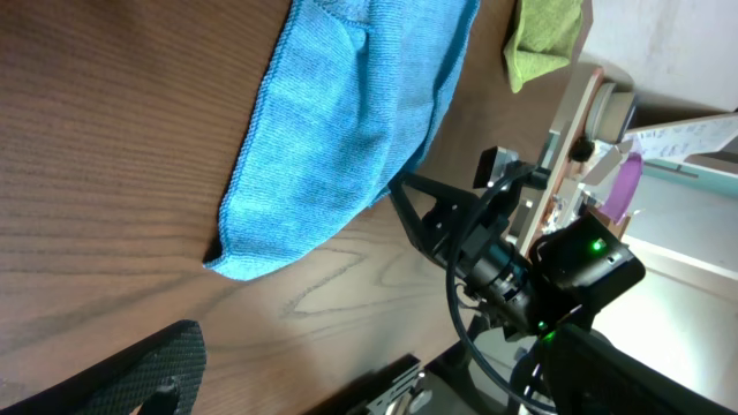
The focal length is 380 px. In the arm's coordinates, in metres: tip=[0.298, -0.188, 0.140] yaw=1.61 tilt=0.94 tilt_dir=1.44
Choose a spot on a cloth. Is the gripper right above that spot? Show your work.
Cloth: at (362, 75)
Going straight down, the gripper lands at: (102, 169)
Error right in the picture ≈ 0.174 m
Error up in the picture ≈ 0.010 m
Picture right, in the arm's axes = (cos(yaw), sin(yaw)) = (cos(1.61), sin(1.61)) = (-0.039, 0.999)
Picture up, in the arm's axes = (-sin(yaw), cos(yaw)) = (-0.999, -0.039)
Move = error right · picture right + error up · picture up = 0.174 · (-0.039, 0.999) + 0.010 · (-0.999, -0.039) = (-0.017, 0.173) m
New position = tip + move = (0.298, -0.188) + (-0.017, 0.173) = (0.281, -0.015) m
Distance to move = √((-0.017)² + 0.173²) = 0.174 m
Lined up (within 0.02 m)? 0.174 ≥ 0.02, so no
